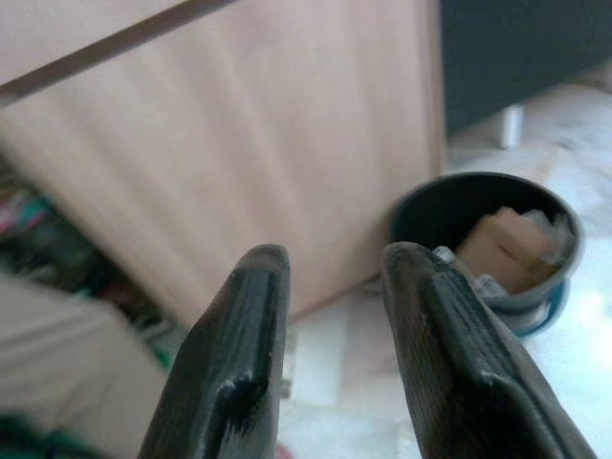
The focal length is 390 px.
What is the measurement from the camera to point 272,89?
0.51 meters

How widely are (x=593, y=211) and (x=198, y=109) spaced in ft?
2.98

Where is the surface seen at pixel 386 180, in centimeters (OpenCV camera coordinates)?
(13.8, -7.7, 68.6)

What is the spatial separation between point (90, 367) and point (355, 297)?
0.61 meters

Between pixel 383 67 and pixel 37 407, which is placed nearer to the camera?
pixel 37 407

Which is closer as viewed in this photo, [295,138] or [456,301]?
[456,301]

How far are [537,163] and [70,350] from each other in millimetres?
1133

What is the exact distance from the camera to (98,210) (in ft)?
1.72

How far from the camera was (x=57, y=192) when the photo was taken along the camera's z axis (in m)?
0.49

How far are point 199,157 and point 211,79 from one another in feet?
0.35

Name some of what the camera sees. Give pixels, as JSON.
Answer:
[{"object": "bin", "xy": [488, 249]}]

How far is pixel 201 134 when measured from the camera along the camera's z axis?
1.671 feet

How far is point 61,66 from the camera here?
411 millimetres

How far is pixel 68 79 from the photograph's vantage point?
0.42 metres

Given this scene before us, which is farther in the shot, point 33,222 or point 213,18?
point 33,222

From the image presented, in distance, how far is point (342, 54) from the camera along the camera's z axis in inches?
20.25

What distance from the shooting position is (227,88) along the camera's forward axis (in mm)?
486

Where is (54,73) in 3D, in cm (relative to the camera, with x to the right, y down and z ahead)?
(-27.1, -16.1, 41.3)
